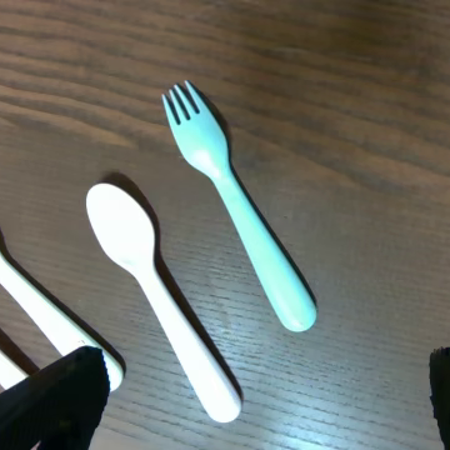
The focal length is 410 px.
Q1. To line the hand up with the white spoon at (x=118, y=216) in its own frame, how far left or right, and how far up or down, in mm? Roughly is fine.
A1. Left 83 millimeters; down 26 millimeters.

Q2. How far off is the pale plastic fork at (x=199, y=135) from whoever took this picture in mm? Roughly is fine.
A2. 228 millimeters.

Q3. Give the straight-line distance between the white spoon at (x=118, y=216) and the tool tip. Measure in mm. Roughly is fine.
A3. 167 millimeters.

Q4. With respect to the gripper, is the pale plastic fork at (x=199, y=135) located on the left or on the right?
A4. Left.

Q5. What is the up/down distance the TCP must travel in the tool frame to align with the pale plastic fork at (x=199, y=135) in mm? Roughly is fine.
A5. Up 17 millimeters.

